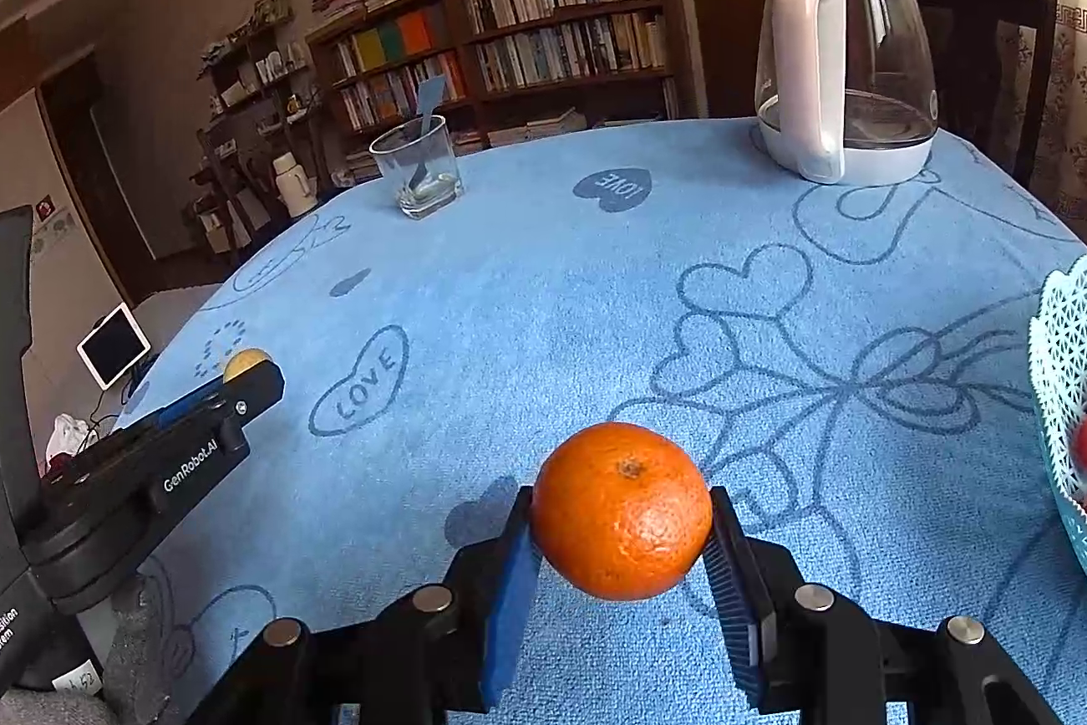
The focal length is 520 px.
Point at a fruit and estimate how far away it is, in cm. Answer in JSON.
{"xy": [622, 506], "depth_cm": 9.5}
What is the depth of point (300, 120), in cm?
181.2
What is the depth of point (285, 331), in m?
0.320
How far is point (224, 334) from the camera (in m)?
0.335
